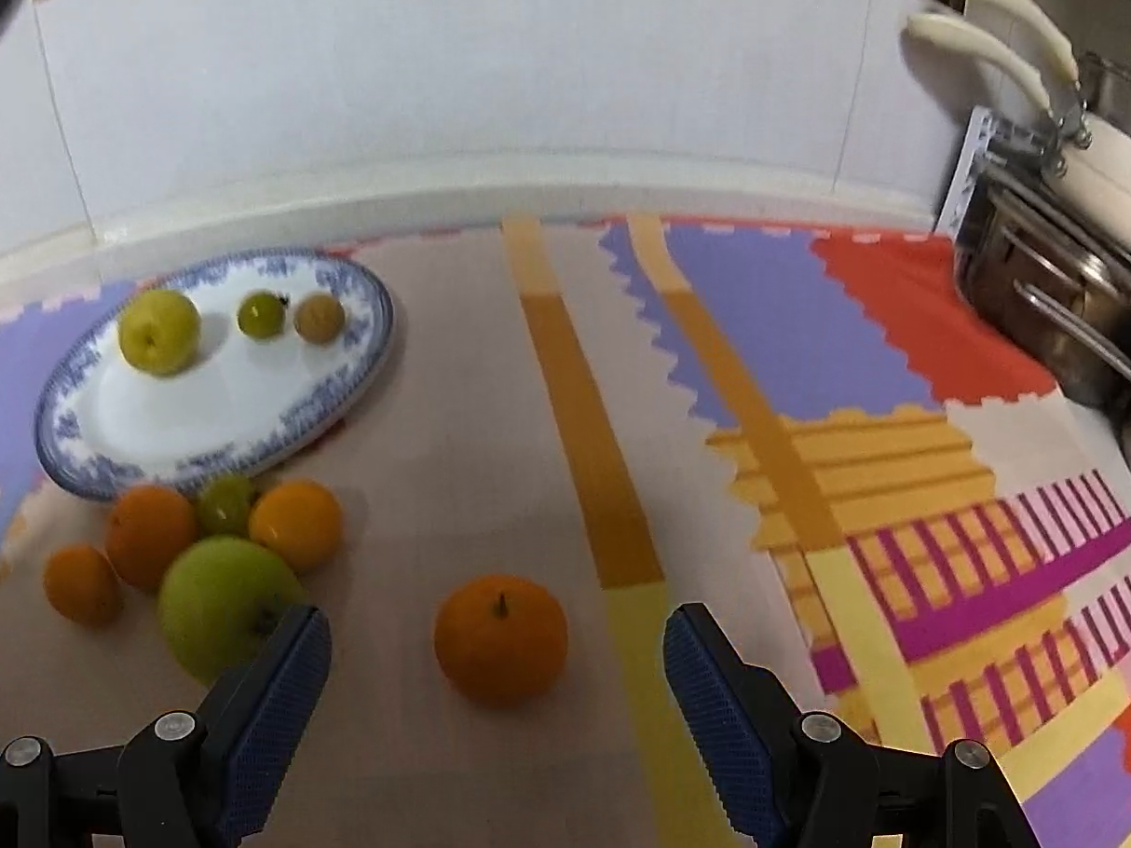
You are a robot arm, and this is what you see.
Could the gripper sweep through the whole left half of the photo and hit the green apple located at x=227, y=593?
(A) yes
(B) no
(A)
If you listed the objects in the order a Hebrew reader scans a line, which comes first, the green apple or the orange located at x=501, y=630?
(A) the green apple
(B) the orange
(B)
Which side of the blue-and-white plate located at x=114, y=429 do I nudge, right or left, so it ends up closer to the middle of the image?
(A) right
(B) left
(B)
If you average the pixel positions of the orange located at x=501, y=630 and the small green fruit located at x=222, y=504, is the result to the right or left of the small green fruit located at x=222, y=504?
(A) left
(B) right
(B)
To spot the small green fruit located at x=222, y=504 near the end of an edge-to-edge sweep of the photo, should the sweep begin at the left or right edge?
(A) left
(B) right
(B)
